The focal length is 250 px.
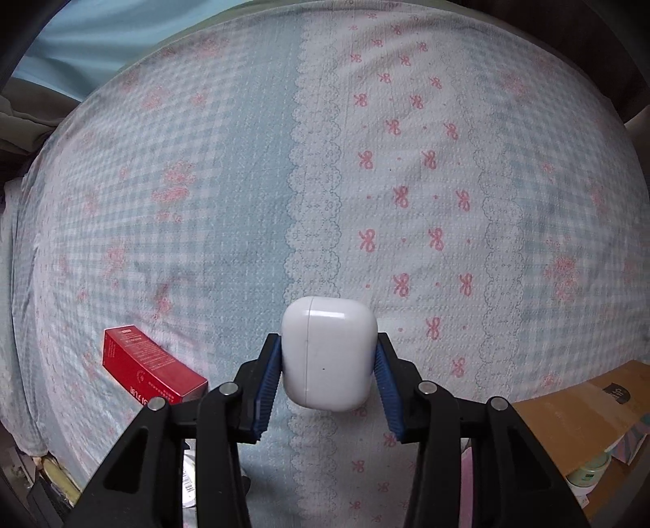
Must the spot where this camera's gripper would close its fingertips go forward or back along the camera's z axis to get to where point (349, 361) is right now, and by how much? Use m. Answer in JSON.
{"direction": "back", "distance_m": 0.026}

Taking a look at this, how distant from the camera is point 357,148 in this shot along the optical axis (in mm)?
168

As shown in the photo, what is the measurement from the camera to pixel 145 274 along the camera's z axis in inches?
7.43

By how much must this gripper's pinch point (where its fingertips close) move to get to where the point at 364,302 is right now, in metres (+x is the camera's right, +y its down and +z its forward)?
(0.025, -0.019, 0.038)

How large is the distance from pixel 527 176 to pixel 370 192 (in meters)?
0.147

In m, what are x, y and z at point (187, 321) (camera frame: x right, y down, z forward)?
(-0.116, 0.036, 0.184)

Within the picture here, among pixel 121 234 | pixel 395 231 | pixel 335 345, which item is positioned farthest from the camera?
pixel 121 234

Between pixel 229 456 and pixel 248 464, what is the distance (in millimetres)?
185

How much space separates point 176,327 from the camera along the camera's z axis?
0.609 ft

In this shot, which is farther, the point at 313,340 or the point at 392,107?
the point at 392,107

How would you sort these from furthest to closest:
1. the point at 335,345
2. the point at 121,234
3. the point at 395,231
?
the point at 121,234, the point at 395,231, the point at 335,345

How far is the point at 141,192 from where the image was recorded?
19.1 cm

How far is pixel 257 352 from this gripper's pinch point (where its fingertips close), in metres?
0.074

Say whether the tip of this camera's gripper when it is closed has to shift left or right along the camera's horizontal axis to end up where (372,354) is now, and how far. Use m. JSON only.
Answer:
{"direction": "right", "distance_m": 0.020}

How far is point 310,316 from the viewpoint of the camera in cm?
10.4

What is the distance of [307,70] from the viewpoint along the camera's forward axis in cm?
17.3

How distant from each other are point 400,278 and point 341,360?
8.3cm

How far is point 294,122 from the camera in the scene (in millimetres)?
174

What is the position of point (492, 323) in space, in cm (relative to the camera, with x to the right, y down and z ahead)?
(12.5, 3.5, 15.4)

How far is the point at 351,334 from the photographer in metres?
0.102

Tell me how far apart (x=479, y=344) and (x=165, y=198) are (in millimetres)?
289

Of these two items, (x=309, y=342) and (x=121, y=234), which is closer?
(x=309, y=342)

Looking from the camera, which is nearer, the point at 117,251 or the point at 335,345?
the point at 335,345

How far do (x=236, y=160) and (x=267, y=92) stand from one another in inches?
3.00

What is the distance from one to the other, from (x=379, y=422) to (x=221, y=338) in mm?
139

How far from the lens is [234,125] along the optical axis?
0.180m

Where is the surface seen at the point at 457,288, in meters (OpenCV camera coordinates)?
(0.093, 0.008, 0.158)
